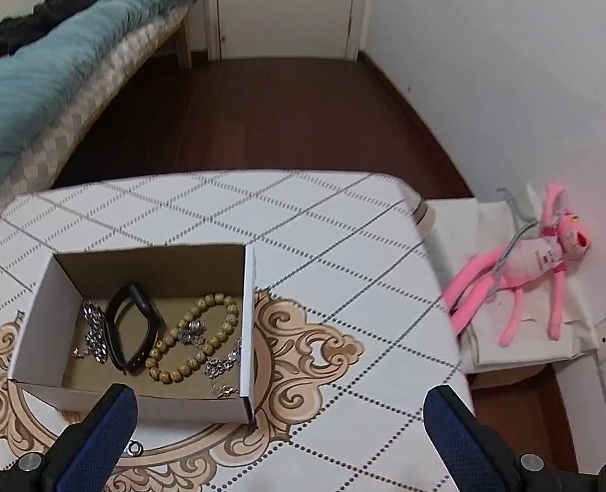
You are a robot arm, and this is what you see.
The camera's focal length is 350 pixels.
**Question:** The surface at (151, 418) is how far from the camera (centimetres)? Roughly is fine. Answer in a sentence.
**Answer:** Looking through the camera, the surface at (151, 418) is about 22 cm away.

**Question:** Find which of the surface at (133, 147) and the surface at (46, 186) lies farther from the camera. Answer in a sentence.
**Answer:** Measured from the camera, the farther of the surface at (133, 147) and the surface at (46, 186) is the surface at (133, 147).

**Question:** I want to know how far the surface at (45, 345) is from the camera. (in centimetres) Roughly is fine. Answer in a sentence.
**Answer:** The surface at (45, 345) has a depth from the camera of 21 cm.

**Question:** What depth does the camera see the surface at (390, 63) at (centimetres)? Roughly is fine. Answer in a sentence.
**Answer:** Seen from the camera, the surface at (390, 63) lies at a depth of 158 cm.

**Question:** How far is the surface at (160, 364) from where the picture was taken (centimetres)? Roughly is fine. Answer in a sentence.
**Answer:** The camera sees the surface at (160, 364) at a depth of 25 cm.

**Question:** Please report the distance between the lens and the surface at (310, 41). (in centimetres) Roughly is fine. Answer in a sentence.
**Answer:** Seen from the camera, the surface at (310, 41) lies at a depth of 187 cm.

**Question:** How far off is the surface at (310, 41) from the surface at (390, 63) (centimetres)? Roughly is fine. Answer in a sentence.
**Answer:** A string stretched from the surface at (390, 63) to the surface at (310, 41) would measure 58 cm.

